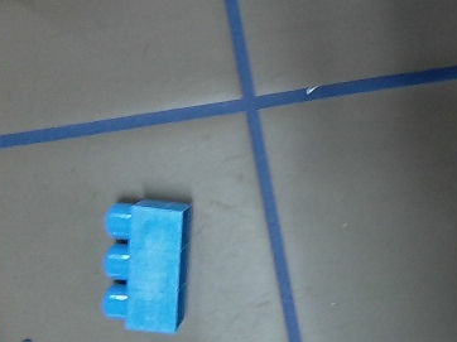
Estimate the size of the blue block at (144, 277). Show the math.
Physical size ≈ 9.6 cm
Opposite edges: (141, 330), (149, 201)
Size in the image = √((149 - 141)² + (330 - 201)²) = 129 px
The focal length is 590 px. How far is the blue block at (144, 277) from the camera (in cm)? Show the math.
Depth = focal length · physical size / size in the image = 590 · 9.6 / 129 = 43.9 cm
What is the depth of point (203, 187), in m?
0.45
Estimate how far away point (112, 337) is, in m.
0.47
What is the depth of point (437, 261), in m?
0.46
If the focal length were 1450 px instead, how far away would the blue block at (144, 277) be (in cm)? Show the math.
Depth = focal length · physical size / size in the image = 1450 · 9.6 / 129 = 107.9 cm
